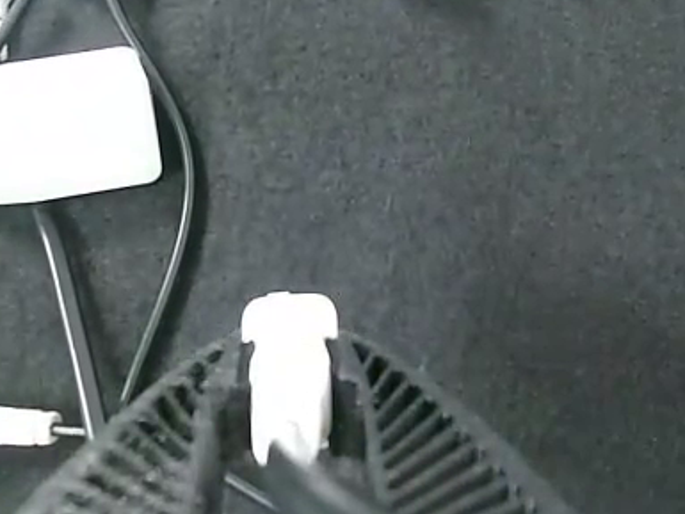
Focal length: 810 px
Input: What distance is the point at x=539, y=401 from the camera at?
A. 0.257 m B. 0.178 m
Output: B
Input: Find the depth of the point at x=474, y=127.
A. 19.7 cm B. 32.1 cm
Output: A
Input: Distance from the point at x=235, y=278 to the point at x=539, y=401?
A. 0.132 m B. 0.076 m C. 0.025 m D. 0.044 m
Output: B
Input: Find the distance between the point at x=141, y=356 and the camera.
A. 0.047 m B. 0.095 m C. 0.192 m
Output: C
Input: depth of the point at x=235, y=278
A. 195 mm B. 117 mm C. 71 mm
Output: A
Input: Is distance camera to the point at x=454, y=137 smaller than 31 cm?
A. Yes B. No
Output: A
